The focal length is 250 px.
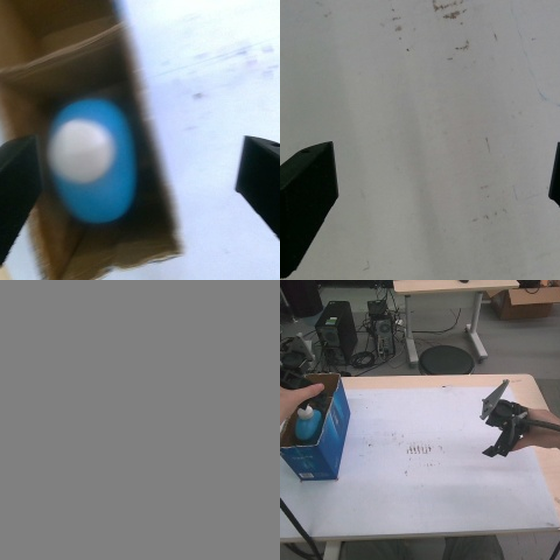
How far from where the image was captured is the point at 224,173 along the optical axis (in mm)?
328

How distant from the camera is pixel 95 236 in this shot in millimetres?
241

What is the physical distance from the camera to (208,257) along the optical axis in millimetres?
327

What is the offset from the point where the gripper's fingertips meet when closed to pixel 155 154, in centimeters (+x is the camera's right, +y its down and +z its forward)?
(2.1, 1.1, 21.1)

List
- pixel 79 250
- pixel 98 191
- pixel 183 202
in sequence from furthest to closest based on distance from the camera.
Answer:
pixel 183 202
pixel 79 250
pixel 98 191

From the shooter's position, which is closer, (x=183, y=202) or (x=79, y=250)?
(x=79, y=250)

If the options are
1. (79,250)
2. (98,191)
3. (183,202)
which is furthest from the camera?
(183,202)

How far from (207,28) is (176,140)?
0.482 feet

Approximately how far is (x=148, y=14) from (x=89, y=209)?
10.54 inches

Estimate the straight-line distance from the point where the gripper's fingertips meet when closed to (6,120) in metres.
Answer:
0.106

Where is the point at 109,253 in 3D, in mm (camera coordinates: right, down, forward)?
(-25, 92, 203)

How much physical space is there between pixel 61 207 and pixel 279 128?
0.901 feet

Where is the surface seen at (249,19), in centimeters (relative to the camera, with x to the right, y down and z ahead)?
(13.5, -15.1, 33.0)

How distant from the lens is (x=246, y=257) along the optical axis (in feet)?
1.075

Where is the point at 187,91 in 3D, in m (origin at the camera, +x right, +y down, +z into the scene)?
(0.058, -0.061, 0.328)

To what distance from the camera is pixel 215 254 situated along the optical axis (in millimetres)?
327

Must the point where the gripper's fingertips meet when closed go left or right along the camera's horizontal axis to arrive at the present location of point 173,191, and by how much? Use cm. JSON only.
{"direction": "right", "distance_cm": 4.3}

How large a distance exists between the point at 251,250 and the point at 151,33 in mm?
301

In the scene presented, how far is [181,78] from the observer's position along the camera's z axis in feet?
1.075

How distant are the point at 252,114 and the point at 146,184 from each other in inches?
6.22

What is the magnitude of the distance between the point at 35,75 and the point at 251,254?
1.058ft

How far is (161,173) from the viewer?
32.5 centimetres

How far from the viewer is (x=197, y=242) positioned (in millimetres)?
326

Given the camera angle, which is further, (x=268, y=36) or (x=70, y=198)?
(x=268, y=36)

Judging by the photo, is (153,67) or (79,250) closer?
(79,250)

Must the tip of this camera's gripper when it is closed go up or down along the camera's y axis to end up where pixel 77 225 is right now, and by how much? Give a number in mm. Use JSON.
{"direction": "down", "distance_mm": 76}

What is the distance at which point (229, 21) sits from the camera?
1.082 feet
